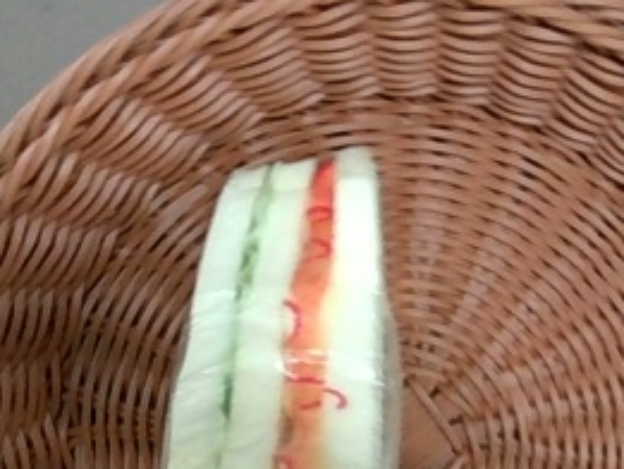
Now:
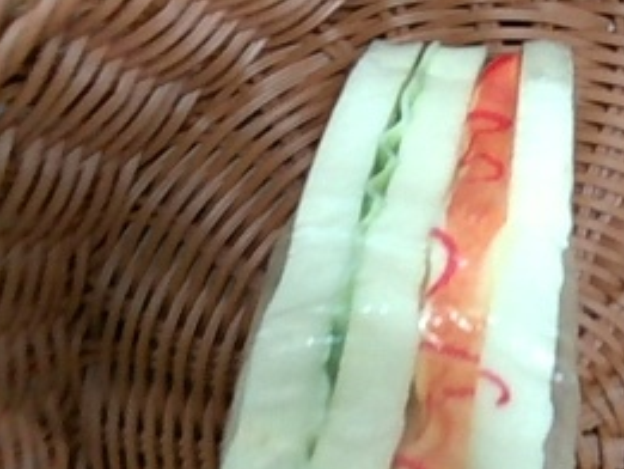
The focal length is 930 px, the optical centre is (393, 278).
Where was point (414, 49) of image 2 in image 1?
[262, 170]
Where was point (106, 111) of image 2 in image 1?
[51, 259]
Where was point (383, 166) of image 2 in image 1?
[248, 262]
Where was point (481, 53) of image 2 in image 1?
[312, 163]
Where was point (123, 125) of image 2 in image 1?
[66, 266]
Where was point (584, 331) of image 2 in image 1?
[433, 347]
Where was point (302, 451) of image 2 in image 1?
[211, 463]
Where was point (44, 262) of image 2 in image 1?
[27, 376]
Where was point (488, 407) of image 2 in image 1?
[331, 412]
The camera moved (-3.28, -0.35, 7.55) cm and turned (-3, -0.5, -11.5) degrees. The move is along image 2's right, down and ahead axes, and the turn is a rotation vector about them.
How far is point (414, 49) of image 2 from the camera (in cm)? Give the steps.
Same point in image 1: (262, 170)
Lens distortion: small
Corrected for the turn = (262, 170) rotated by (3, 0.5, 11.5) degrees = (298, 97)
Shift in x = 298 - 414 = -116 px
Pixels from centre = 298 - 393 = -95 px
Depth = (focal length * move right - pixels from centre * move ahead) / shift = (930 * (-3.28) - (-95) * 7.55) / (-116) = (-3050.4 - (-717.25)) / (-116) = -2333.15 / (-116) = 20.1 cm
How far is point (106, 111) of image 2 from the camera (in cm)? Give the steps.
Same point in image 1: (51, 259)
Lens distortion: small
Corrected for the turn = (51, 259) rotated by (3, 0.5, 11.5) degrees = (74, 143)
Shift in x = 74 - 106 = -32 px
Pixels from centre = 74 - 393 = -319 px
Depth = (focal length * move right - pixels from centre * move ahead) / shift = (930 * (-3.28) - (-319) * 7.55) / (-32) = (-3050.4 - (-2408.45)) / (-32) = -641.95 / (-32) = 20.1 cm
